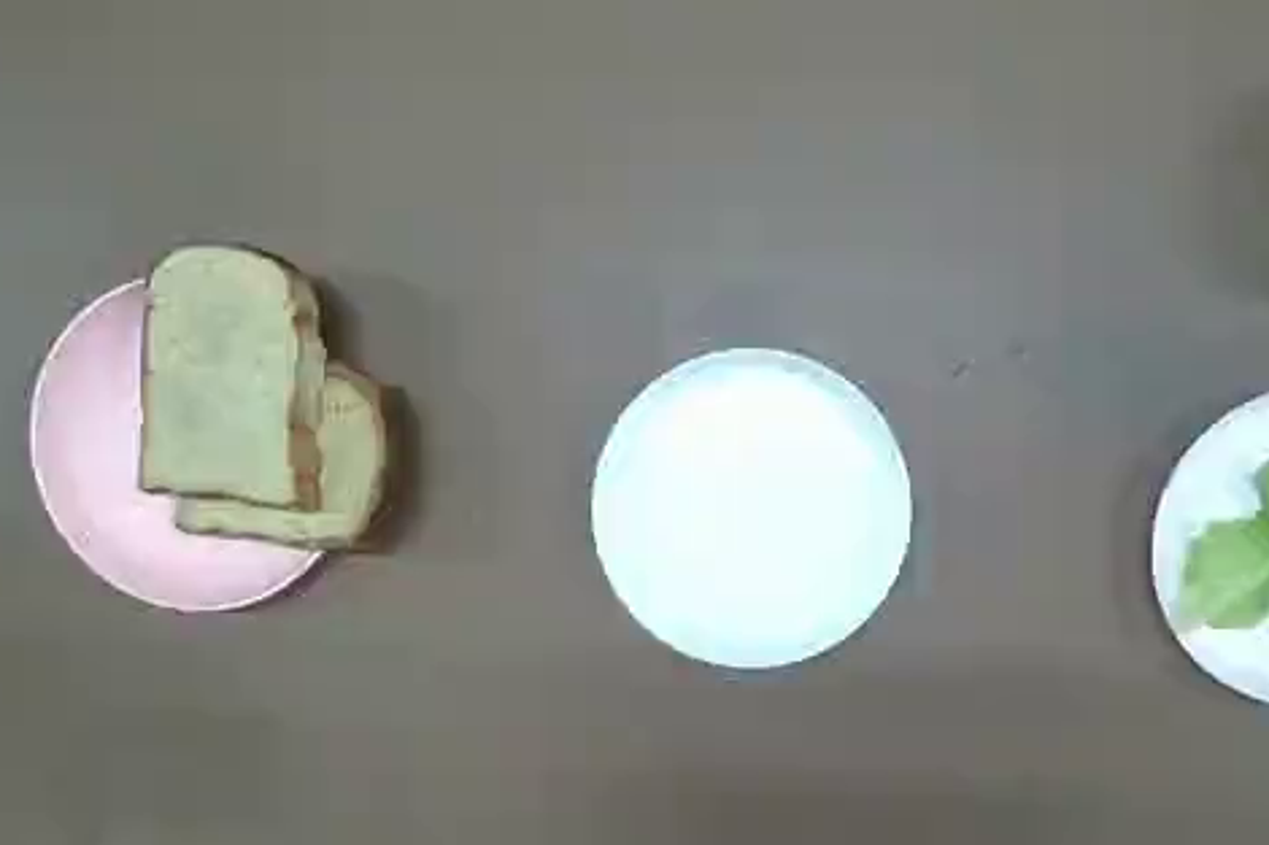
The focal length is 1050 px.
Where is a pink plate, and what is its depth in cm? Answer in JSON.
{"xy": [93, 457], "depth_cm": 62.9}
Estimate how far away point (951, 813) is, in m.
0.64
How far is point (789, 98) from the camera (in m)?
0.60
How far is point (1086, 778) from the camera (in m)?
0.63
